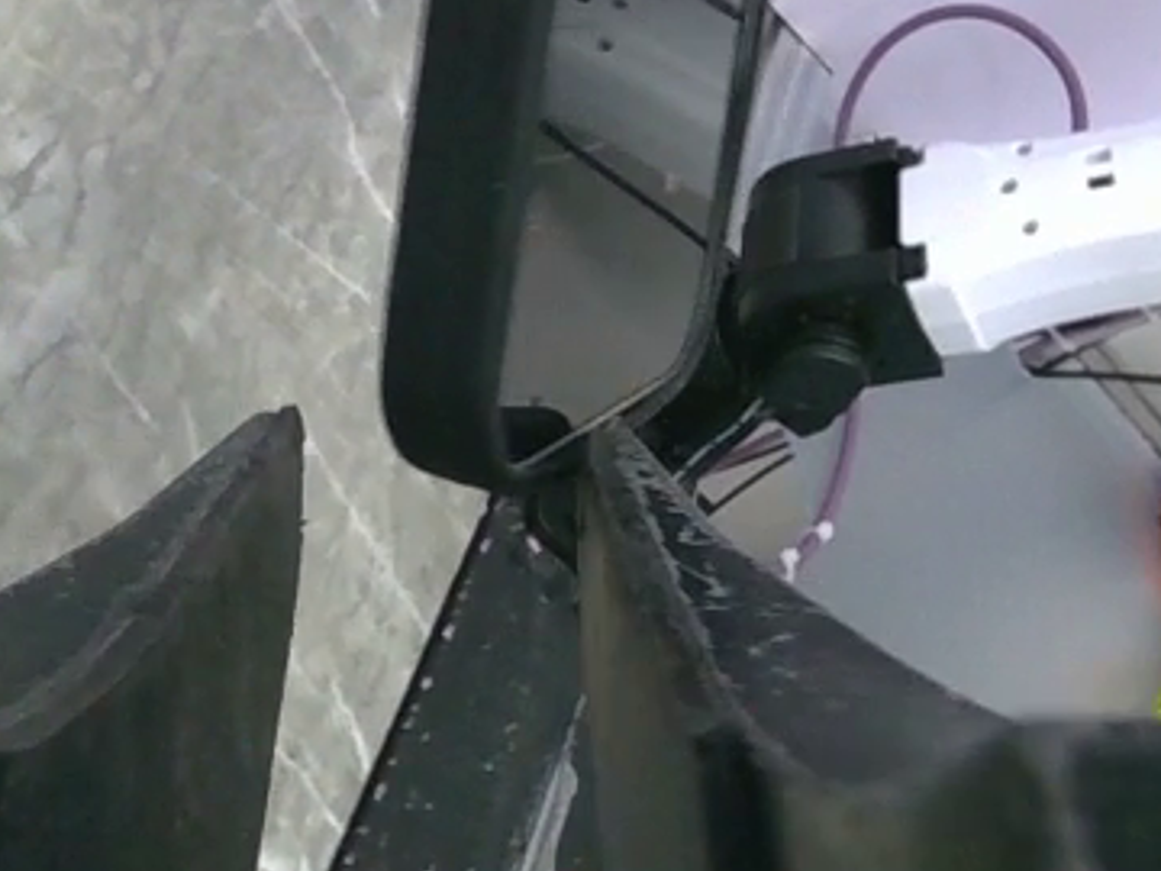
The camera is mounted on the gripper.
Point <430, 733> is 0.000 meters above the work surface.
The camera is 0.388 meters above the work surface.
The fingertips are 0.276 meters off the work surface.
